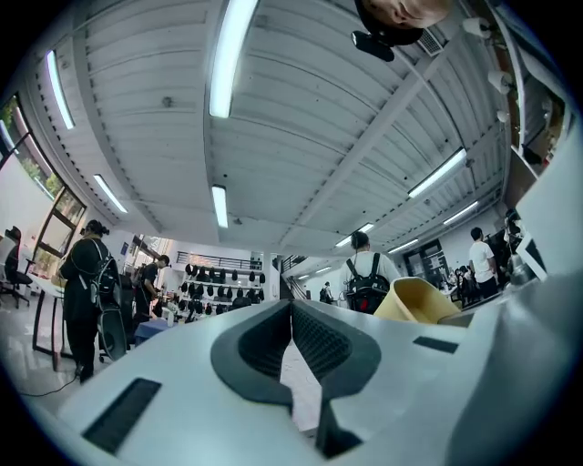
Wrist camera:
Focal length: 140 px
1. Depth to the point at (344,187), please. Reply in plain English.
About 2.44 m.
2. What's the spatial distance between the point at (318,256) and the point at (418,229)? Reply in plain English.
I get 3.93 m.
3. Please compute the straight-line distance between the point at (408,266) and the point at (344,187). Reply in plain English.
They're about 6.04 m apart.
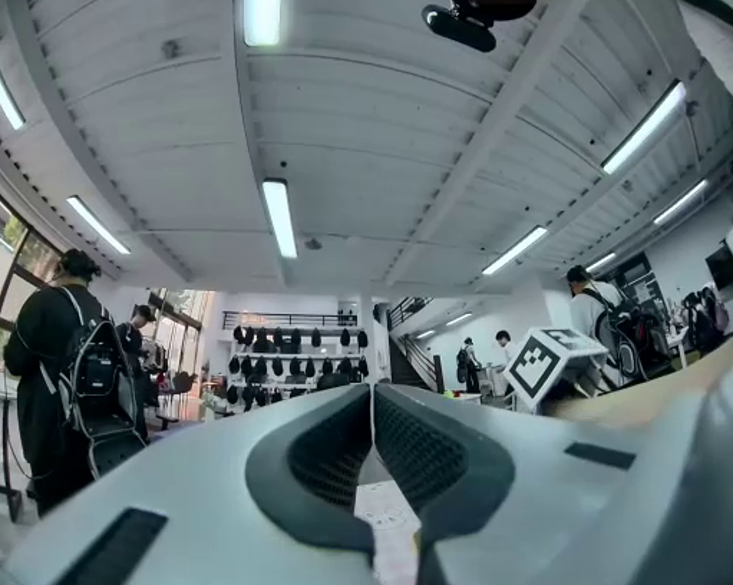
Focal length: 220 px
4. Depth to the point at (174,274), please. Reply in plain English.
About 3.23 m.
5. What's the spatial distance between the point at (495,178) and the point at (435,327)? Reply in plain English.
I get 5.79 m.
6. Please compute the straight-line distance between the point at (244,380) and the point at (174,274). Reply in plain English.
They're about 2.41 m apart.
